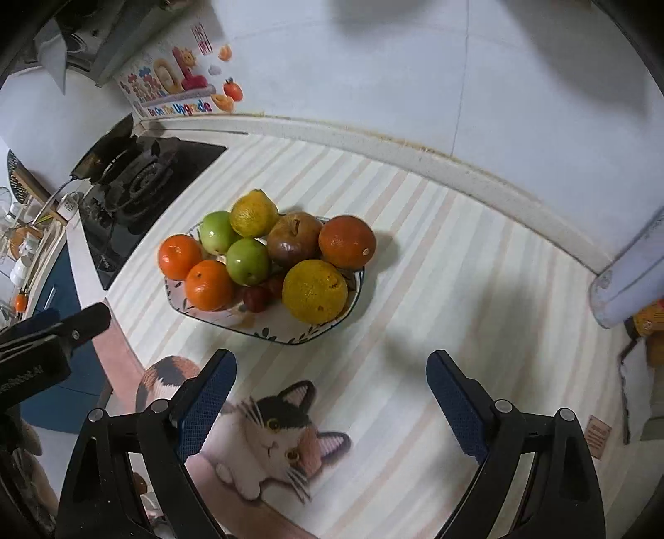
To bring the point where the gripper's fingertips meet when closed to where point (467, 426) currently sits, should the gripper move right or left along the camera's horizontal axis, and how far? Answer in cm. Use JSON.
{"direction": "right", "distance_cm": 4.9}

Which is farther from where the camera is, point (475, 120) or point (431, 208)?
point (431, 208)

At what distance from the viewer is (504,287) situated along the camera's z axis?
261 mm

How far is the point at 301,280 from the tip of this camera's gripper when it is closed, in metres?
0.11

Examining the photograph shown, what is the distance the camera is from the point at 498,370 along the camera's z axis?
22.3 cm

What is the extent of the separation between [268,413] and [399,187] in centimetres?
34.3

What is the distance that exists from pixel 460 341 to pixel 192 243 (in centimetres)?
34.6

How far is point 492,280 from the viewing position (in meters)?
0.27

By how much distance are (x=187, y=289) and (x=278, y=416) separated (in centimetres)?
17.7

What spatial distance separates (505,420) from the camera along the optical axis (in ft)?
0.20

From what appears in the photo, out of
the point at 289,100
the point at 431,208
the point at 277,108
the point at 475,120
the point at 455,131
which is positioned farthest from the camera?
the point at 277,108

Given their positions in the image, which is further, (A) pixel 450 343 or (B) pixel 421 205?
(B) pixel 421 205

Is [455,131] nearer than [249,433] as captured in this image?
No

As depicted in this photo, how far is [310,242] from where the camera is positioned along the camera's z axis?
0.26 metres

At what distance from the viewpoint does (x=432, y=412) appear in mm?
220

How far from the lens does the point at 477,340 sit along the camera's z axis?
24.3cm

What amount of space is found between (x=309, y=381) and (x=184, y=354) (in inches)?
6.80

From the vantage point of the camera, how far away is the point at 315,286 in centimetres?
22.6

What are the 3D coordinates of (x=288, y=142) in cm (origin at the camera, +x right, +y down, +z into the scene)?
(-8.1, -27.2, 44.3)

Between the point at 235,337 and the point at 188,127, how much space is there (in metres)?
0.70

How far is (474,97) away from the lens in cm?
20.3

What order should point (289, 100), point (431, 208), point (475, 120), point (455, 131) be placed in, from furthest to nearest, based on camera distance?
point (289, 100) > point (431, 208) > point (455, 131) > point (475, 120)

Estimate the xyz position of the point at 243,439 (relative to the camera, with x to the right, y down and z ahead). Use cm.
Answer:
(-9.6, 17.4, 23.5)

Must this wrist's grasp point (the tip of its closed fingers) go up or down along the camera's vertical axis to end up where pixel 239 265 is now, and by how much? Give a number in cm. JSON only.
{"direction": "up", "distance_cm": 5.5}

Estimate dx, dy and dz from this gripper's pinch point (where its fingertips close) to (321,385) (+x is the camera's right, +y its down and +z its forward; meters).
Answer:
(-0.011, 0.070, 0.122)

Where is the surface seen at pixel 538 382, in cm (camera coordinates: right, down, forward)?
(23.9, 11.4, 20.5)

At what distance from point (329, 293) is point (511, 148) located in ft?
0.94
